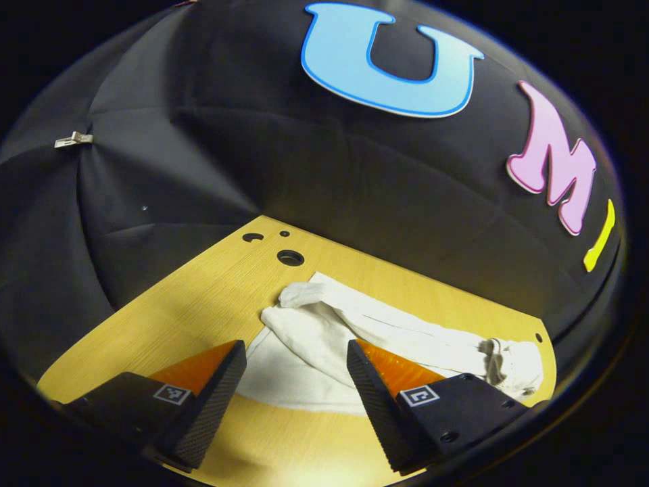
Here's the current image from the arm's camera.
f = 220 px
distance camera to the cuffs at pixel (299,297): 29.0 cm
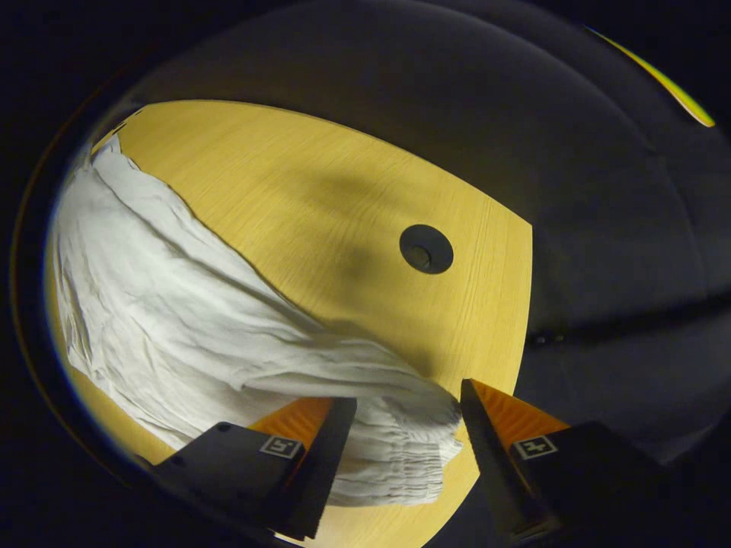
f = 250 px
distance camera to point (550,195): 20.8 cm
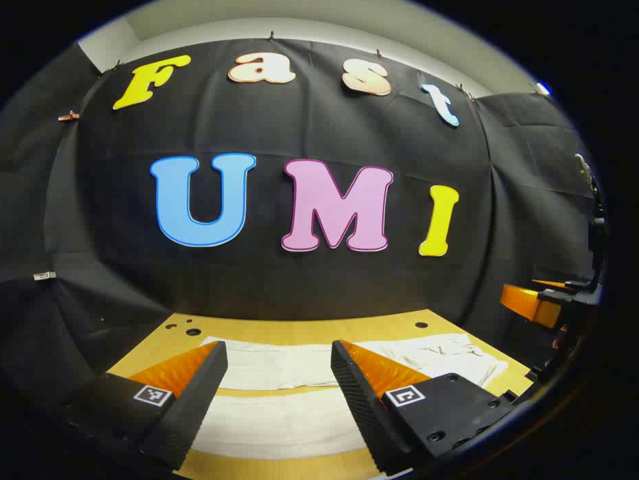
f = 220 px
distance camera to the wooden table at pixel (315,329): 72.4 cm
